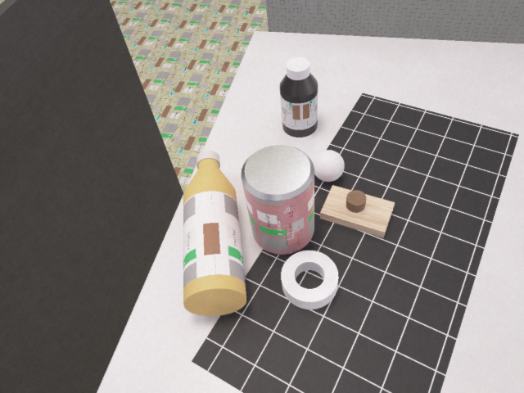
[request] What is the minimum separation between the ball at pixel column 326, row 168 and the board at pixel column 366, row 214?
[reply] 0.6 cm
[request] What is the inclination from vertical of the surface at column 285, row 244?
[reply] 0°
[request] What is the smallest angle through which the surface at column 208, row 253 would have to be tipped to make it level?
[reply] 1°
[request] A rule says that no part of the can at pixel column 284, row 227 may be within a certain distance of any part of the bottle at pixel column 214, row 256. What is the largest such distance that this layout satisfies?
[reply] 1.3 cm
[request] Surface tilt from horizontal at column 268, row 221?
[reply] 90°
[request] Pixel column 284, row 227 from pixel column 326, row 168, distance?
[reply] 11.8 cm
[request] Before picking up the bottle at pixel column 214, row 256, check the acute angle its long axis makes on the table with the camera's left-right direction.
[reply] 83°
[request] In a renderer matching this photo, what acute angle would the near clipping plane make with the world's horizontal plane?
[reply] 38°
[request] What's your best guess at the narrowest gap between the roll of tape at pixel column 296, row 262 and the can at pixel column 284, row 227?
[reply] 1.0 cm
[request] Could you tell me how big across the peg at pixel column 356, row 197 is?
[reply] 2.3 cm
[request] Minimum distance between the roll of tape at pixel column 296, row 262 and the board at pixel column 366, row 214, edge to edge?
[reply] 5.5 cm
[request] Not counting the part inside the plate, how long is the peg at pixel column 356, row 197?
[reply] 1.4 cm
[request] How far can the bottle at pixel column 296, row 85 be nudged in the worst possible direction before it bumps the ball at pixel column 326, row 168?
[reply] 5.9 cm
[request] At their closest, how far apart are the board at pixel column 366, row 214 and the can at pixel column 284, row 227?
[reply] 1.0 cm
